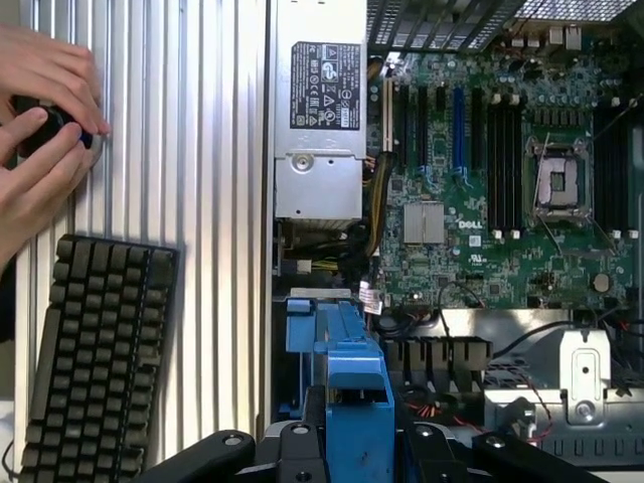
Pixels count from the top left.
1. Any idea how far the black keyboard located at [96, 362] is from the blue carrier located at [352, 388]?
Close to 376mm.
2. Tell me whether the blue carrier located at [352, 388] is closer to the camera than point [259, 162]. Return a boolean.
true
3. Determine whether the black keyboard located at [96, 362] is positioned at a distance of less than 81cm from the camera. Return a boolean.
true
